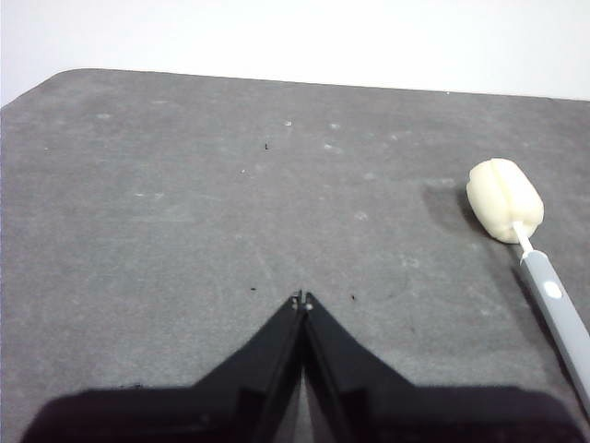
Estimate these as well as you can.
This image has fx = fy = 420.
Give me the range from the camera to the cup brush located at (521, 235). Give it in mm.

About 343 mm.

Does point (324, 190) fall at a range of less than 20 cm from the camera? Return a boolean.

False

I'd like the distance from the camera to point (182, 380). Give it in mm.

About 233 mm.

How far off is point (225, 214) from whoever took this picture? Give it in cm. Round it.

About 37 cm.

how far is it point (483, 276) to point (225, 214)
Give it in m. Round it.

About 0.22 m.

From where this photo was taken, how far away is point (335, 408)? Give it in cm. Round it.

About 8 cm.

